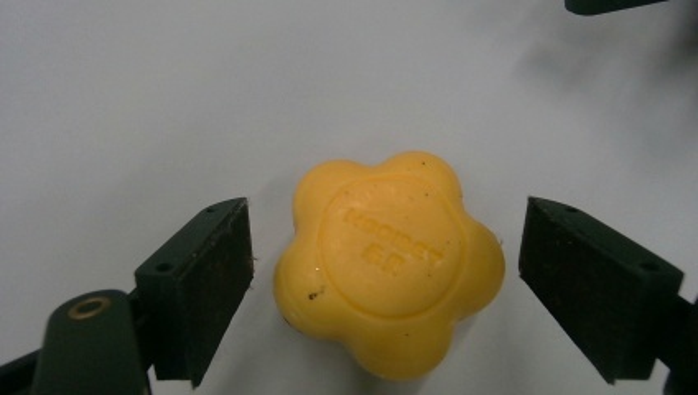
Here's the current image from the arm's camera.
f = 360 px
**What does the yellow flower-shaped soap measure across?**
2.3 inches

